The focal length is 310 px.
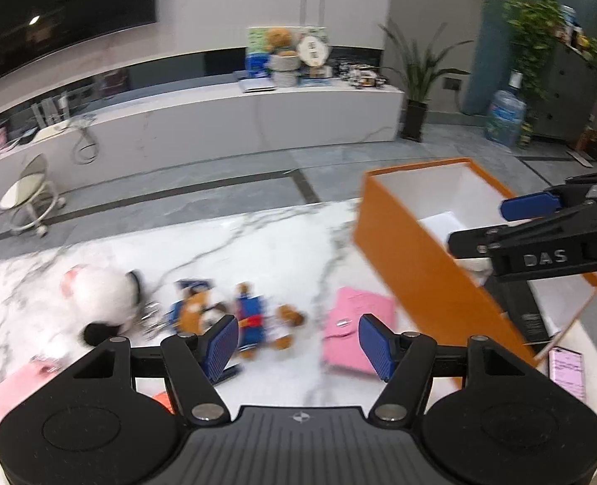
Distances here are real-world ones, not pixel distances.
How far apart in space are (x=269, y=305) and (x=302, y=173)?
43.03 inches

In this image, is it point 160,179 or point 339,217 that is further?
point 160,179

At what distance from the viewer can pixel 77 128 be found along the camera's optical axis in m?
1.068

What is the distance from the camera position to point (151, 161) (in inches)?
51.56

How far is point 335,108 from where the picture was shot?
1417mm

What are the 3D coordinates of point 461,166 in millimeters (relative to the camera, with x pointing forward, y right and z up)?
(438, 259, 122)

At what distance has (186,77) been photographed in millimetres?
1335

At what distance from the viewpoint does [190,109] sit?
121.2cm

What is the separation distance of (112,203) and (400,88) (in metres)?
1.699

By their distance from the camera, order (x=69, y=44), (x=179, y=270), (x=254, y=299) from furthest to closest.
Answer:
(x=69, y=44) > (x=179, y=270) > (x=254, y=299)

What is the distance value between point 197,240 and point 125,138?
1078mm

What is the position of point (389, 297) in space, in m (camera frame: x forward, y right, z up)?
(0.380, 0.116, -0.070)

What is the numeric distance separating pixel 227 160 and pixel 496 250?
1.410 metres

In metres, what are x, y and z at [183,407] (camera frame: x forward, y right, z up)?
(0.061, -0.027, -0.038)

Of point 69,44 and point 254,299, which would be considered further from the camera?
point 69,44

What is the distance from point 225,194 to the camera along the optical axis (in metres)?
1.213

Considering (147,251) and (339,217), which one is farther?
(339,217)

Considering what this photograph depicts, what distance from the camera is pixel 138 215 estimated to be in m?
1.110

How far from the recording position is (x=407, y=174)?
0.402 meters

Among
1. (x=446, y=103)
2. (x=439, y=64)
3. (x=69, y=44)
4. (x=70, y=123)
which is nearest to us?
(x=69, y=44)

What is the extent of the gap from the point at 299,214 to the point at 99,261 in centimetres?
32.4

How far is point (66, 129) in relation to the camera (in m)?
1.068
